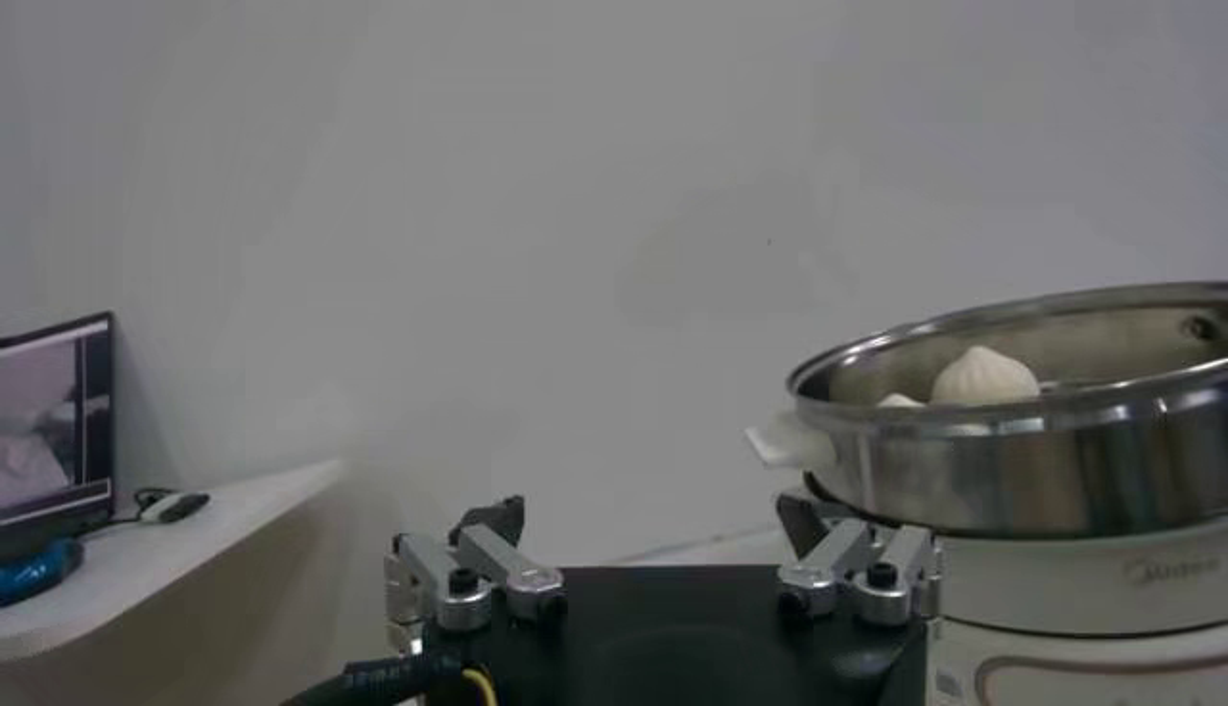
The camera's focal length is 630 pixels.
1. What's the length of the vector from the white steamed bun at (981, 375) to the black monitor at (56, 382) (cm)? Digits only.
92.4
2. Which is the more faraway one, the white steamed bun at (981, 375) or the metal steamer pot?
white steamed bun
